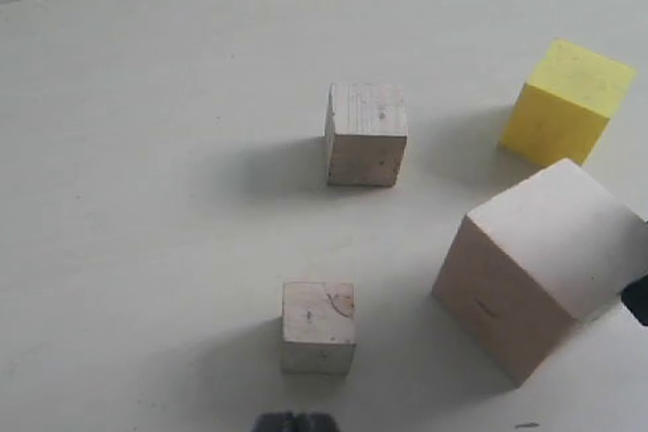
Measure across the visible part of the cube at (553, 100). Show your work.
Actual size ~ 5.7 cm
Edge pixels: (525, 86), (604, 126)
Apparent size = sqrt((604 - 525)**2 + (126 - 86)**2) = 89 px
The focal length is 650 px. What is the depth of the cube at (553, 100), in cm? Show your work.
Distance from the camera = focal length * actual size / apparent size = 650 * 5.7 / 89 = 41.6 cm
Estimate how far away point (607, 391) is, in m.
0.386
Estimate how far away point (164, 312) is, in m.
0.398
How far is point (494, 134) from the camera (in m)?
0.497
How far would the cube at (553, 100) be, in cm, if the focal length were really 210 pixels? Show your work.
Distance from the camera = focal length * actual size / apparent size = 210 * 5.7 / 89 = 13.4 cm
